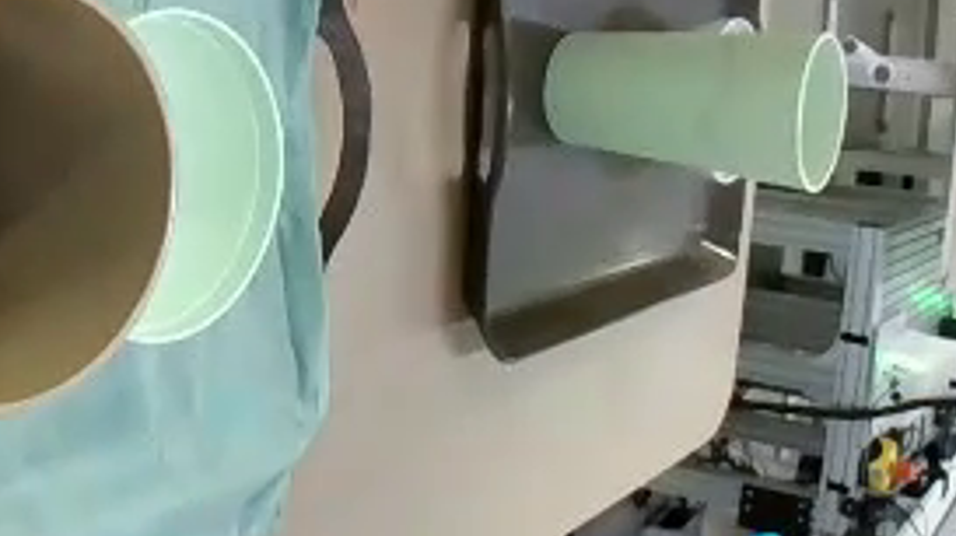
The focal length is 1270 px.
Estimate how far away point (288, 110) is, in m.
0.532
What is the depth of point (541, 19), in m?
0.710
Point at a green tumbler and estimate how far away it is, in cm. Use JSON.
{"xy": [751, 103], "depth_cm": 64.4}
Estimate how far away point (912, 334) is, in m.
2.465
